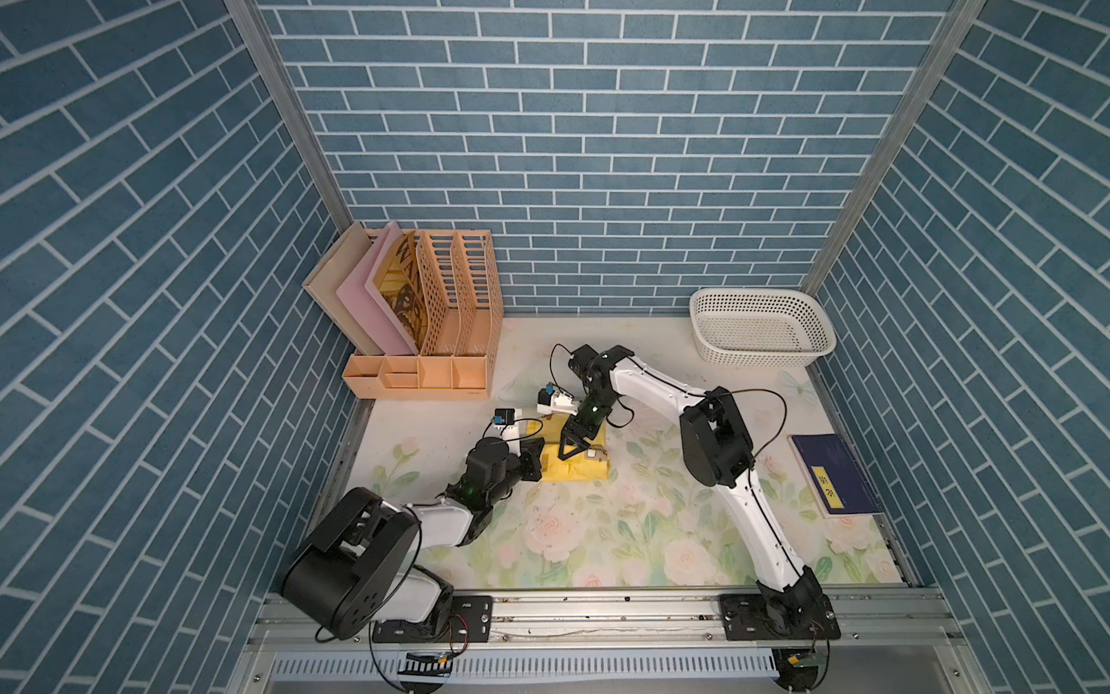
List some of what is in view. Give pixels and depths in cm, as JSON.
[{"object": "pink board", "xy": [362, 294], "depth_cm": 87.2}, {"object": "yellow black patterned book", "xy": [400, 280], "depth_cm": 100.6}, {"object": "white perforated plastic basket", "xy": [733, 329], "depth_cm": 120.0}, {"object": "beige board", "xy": [323, 284], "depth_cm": 88.3}, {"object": "orange plastic file organizer", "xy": [460, 355], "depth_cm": 108.8}]
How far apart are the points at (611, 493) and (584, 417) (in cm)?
17.9
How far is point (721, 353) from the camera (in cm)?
106.0
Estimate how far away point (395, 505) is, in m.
0.517
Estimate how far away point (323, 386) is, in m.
0.941
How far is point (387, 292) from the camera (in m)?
0.934
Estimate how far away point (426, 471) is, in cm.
93.2
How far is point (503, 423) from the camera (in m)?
0.793
